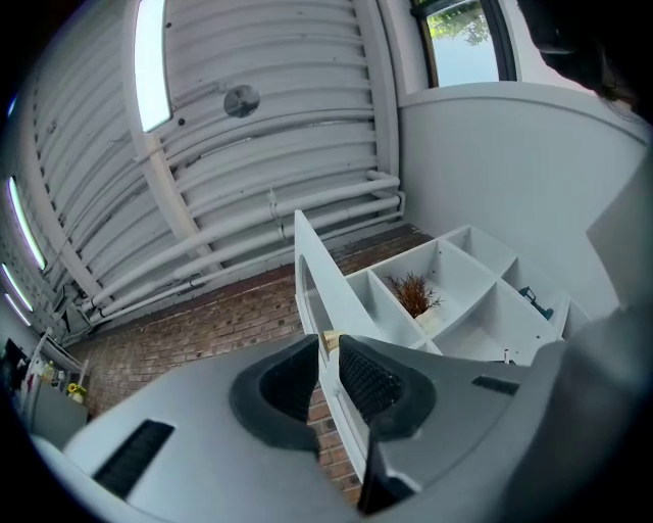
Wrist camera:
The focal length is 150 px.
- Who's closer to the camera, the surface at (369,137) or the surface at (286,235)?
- Pretty sure it's the surface at (286,235).
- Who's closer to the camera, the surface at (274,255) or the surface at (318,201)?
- Pretty sure it's the surface at (318,201).
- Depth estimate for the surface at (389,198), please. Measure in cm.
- Roughly 117.4 centimeters.
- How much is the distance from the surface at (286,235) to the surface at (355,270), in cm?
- ~52.7 centimeters
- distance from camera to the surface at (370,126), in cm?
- Looks like 115.0 centimeters.
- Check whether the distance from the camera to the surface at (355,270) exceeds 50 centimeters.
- Yep
